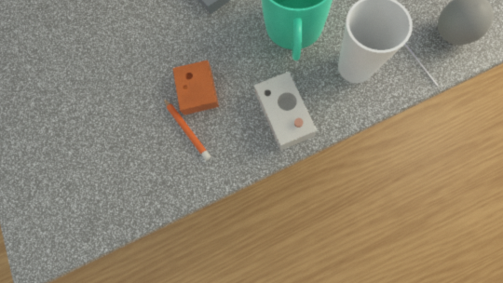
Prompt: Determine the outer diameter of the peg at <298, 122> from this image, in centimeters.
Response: 1.1

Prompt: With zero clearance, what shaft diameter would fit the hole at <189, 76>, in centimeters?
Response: 1.1

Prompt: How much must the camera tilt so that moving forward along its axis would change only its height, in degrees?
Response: 13

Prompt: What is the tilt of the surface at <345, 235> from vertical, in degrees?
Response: 90

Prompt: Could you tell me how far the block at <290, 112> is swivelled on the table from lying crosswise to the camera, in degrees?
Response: 68

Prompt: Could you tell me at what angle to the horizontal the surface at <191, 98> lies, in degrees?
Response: 0

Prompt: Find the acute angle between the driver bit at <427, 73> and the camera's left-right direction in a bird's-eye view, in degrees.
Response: 61

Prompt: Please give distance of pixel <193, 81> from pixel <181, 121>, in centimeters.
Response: 6.0

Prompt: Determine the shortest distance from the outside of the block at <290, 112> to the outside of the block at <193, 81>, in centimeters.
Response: 5.7

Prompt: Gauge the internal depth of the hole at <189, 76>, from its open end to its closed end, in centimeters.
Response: 0.8

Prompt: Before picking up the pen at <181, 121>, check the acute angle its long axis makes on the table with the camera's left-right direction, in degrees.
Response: 52

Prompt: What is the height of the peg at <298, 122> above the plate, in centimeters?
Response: 0.6

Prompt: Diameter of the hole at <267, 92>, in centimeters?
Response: 1.0

